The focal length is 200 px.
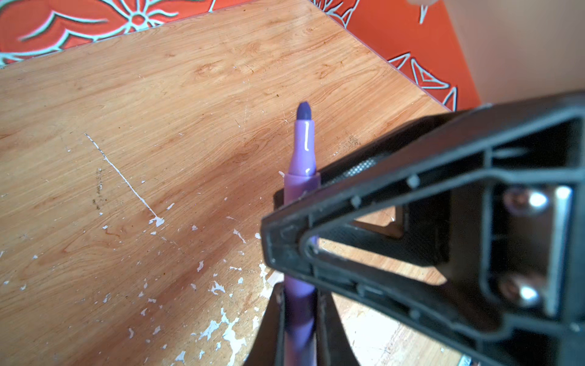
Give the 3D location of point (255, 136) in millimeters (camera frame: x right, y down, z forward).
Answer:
(-70, -61, 338)

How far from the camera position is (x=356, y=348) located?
0.750 feet

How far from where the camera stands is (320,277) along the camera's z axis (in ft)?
0.22

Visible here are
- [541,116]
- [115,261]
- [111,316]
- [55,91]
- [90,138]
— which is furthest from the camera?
[55,91]

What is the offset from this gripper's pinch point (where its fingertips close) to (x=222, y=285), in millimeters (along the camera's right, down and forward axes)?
(-86, 68, 143)

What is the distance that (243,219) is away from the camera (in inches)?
10.81

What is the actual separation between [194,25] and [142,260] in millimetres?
447

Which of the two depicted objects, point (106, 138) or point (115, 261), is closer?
point (115, 261)

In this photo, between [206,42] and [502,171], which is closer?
[502,171]

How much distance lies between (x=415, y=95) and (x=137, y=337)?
1.888 feet

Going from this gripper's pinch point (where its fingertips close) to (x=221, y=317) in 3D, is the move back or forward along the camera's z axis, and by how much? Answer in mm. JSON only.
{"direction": "forward", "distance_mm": 130}

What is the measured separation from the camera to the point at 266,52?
438 millimetres

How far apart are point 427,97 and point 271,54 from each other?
1.153ft

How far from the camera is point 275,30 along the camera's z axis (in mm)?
480

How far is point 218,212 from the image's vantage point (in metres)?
0.27

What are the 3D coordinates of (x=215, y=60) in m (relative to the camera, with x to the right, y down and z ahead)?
(-0.161, -0.211, 0.403)

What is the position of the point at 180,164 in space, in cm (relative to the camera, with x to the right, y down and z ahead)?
(-16.9, -1.5, 29.6)

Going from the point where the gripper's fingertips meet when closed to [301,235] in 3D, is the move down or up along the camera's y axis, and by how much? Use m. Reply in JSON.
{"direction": "up", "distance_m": 0.033}

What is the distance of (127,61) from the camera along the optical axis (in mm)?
370

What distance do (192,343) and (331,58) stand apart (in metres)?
0.51

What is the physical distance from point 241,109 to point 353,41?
1.128 feet

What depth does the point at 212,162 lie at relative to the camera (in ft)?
1.00

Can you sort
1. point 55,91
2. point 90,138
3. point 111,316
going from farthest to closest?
1. point 55,91
2. point 90,138
3. point 111,316

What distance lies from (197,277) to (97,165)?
20.3 centimetres

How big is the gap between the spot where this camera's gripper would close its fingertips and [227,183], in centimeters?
22.7

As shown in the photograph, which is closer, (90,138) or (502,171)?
(502,171)

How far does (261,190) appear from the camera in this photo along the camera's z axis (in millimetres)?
297
